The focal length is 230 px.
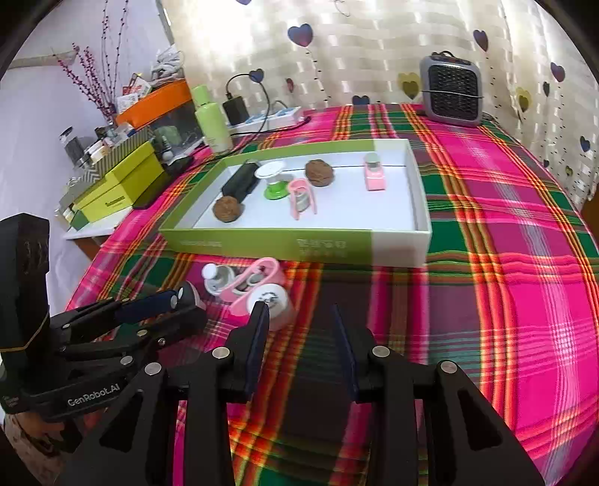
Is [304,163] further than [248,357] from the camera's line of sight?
Yes

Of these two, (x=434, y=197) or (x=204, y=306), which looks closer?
(x=204, y=306)

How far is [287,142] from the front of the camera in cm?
35.9

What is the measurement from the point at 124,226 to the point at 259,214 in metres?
0.306

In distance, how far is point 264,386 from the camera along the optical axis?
4.71 inches

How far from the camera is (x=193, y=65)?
1.457ft

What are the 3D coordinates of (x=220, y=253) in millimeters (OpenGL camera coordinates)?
(-70, -2, -201)

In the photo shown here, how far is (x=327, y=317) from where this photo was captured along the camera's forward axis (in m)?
0.142

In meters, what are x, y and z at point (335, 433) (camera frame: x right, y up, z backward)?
(0.020, -0.096, -0.092)

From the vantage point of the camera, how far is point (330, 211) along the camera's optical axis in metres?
0.210

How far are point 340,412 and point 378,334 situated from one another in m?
0.051

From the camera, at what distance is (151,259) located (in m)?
0.241

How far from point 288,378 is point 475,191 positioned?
241mm

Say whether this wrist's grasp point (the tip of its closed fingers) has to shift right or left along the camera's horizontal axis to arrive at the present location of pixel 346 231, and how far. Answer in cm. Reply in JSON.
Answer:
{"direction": "right", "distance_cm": 2.9}

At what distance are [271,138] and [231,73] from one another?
13.19 inches

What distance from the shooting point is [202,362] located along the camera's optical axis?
0.230 ft

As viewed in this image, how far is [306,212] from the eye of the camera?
217 mm

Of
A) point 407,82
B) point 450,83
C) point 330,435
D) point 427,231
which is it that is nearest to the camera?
point 330,435

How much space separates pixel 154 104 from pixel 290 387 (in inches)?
27.09

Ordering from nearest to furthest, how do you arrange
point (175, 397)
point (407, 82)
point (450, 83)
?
1. point (175, 397)
2. point (450, 83)
3. point (407, 82)

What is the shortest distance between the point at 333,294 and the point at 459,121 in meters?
0.396

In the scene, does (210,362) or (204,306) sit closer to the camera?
(210,362)

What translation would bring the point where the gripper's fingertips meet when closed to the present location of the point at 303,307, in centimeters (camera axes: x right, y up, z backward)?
(0.3, -0.2, -2.2)

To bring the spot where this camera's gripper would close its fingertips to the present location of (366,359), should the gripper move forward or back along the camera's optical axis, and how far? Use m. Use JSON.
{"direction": "back", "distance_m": 0.055}

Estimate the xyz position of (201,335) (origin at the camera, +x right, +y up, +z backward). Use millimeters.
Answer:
(-73, -64, -155)

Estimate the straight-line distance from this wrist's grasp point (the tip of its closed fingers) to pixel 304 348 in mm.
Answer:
23

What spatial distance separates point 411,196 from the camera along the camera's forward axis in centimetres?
19.5
